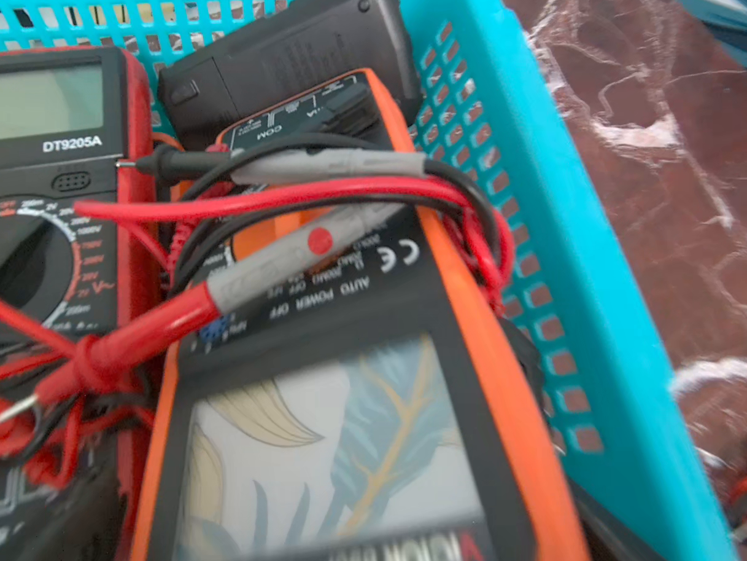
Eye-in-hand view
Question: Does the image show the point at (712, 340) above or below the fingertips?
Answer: above

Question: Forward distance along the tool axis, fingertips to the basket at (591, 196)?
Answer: 2.6 inches

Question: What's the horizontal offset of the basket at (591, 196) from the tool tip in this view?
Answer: 3.6 inches to the right

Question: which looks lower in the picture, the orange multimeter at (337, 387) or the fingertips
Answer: the fingertips

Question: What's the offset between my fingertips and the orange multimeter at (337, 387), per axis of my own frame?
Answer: 0.1 inches to the right, 1.0 inches up and 0.0 inches forward

